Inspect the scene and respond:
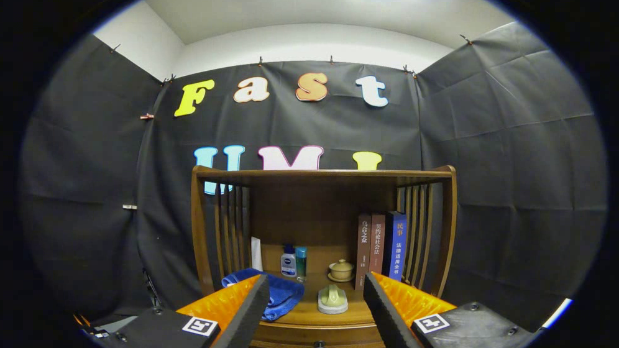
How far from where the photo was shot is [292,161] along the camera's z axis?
110.9 cm

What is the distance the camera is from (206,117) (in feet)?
3.789

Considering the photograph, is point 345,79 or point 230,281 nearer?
point 230,281

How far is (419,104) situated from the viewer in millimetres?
1207

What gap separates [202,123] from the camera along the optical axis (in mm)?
1142

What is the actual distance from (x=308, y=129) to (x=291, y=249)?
78.7 centimetres

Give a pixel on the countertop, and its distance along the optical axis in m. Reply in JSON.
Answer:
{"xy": [311, 317], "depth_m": 0.351}

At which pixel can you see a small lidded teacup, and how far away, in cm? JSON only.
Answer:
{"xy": [340, 270], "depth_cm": 55.7}

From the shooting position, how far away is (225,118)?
3.817 feet

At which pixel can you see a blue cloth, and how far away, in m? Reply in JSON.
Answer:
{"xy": [278, 291], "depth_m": 0.404}

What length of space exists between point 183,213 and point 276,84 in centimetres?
110.0

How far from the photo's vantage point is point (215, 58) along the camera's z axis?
4.375 feet

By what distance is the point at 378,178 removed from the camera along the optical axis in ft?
1.331

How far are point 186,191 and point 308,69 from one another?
121.7 cm

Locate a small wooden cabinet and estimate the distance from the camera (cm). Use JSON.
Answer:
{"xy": [320, 255], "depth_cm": 66.2}

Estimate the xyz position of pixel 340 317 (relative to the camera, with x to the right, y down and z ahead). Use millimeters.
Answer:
(70, 371, 348)

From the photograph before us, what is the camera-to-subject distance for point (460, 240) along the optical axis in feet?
2.346

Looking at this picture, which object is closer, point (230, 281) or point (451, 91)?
point (230, 281)

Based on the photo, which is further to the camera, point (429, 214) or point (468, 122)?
point (468, 122)

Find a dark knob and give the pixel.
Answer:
(319, 347)

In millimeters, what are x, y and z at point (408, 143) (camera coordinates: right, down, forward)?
(599, -224, 1128)

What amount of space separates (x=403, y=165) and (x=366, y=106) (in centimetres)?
48.2
